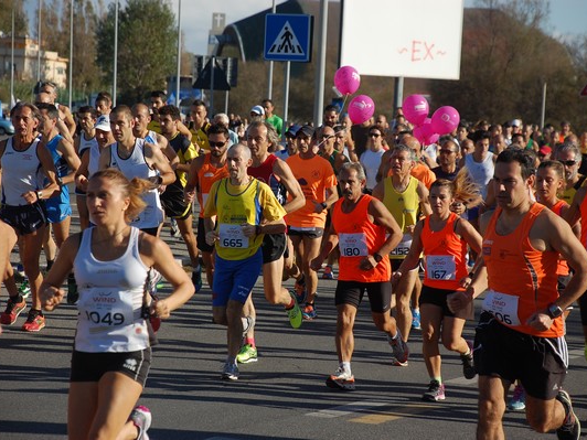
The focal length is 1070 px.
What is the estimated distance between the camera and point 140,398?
298 inches

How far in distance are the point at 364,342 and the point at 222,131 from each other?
2.51 metres

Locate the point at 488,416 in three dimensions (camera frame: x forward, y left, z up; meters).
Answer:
(5.64, -1.03, -1.04)

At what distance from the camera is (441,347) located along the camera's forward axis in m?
10.3

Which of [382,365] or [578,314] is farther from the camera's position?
[578,314]

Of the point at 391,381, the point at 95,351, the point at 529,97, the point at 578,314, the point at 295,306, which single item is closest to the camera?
the point at 95,351

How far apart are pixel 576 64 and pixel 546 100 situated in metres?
3.18

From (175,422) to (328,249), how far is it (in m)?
2.74

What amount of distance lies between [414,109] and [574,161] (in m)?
7.84

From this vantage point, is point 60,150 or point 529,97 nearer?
point 60,150

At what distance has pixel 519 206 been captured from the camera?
595cm

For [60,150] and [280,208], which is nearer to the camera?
[280,208]

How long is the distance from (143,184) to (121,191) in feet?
0.89

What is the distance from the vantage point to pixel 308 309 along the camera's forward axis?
11.5 meters

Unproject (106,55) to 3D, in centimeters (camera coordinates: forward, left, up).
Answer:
(7479, 1311, 1153)

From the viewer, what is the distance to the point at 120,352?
525 centimetres

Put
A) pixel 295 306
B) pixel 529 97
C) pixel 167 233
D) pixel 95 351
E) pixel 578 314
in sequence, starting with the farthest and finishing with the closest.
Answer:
1. pixel 529 97
2. pixel 167 233
3. pixel 578 314
4. pixel 295 306
5. pixel 95 351

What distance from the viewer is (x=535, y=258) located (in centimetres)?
590

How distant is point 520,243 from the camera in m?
5.89

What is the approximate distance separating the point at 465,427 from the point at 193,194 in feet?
17.1

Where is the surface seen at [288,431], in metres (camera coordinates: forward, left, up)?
(6.85, 0.03, -1.36)

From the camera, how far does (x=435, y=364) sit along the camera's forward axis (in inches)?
316

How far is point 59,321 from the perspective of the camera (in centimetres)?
1054
